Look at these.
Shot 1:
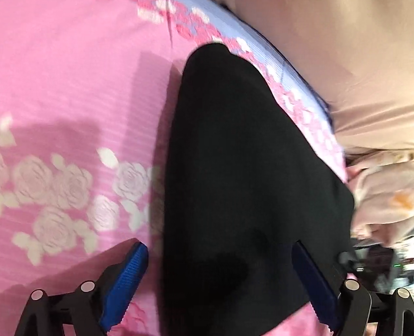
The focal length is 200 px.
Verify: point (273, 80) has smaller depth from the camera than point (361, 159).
yes
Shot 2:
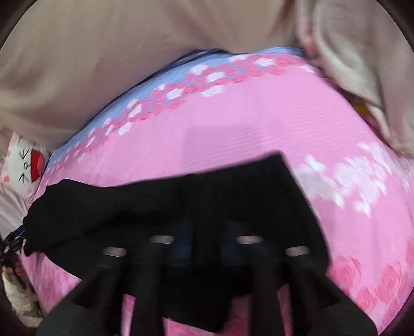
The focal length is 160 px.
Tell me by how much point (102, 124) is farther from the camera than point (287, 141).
Around 0.239 m, I think.
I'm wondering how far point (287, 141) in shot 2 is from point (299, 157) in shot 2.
Somewhere around 0.023 m.
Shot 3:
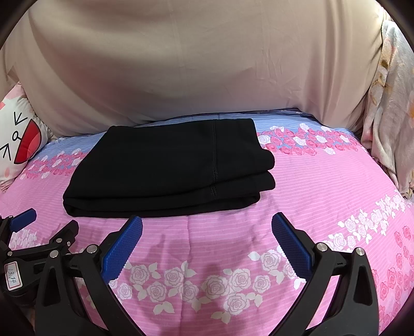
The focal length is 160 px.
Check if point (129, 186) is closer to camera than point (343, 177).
yes
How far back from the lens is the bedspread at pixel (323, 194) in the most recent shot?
Maybe 0.207 m.
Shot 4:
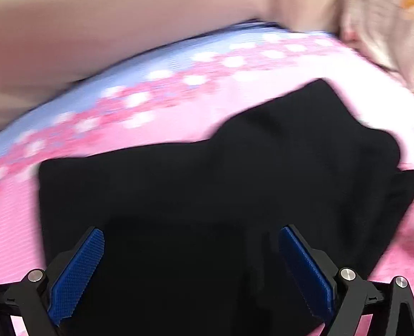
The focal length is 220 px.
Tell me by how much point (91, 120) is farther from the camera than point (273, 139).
Estimated 0.111 m.
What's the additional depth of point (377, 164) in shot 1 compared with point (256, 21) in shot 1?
0.229 m behind.
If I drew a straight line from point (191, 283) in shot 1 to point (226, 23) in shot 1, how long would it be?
Around 0.360 m.
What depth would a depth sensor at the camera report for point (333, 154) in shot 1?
About 0.532 m from the camera.
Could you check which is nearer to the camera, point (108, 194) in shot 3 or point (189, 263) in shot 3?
Point (189, 263) in shot 3 is the nearer one.
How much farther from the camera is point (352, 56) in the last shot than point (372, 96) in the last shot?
0.095 m behind.
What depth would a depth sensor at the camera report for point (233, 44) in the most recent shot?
It's roughly 0.407 m from the lens.
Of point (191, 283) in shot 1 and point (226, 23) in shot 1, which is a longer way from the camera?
Point (226, 23) in shot 1, by depth.
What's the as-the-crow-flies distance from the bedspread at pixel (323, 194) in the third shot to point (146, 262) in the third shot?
I get 0.271 m.
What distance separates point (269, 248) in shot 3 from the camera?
Somewhere near 0.155 m.
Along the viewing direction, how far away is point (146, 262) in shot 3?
Point (146, 262) in shot 3 sits about 0.144 m away.
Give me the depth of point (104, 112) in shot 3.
0.347 m from the camera.
